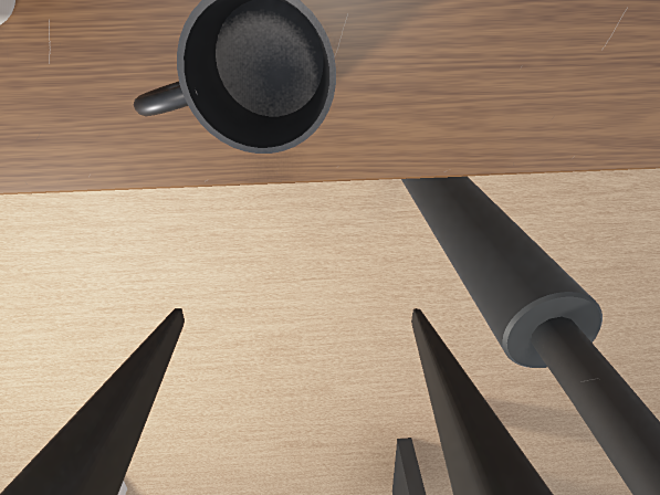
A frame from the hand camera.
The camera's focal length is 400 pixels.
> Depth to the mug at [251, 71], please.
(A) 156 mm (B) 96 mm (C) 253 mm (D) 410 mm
C
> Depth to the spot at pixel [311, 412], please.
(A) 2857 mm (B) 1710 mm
B
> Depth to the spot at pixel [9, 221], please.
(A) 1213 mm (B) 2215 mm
A
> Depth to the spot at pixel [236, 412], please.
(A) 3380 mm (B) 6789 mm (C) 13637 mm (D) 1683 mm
D
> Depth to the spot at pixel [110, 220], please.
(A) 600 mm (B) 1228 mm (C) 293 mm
B
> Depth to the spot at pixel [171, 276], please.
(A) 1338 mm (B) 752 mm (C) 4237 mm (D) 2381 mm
A
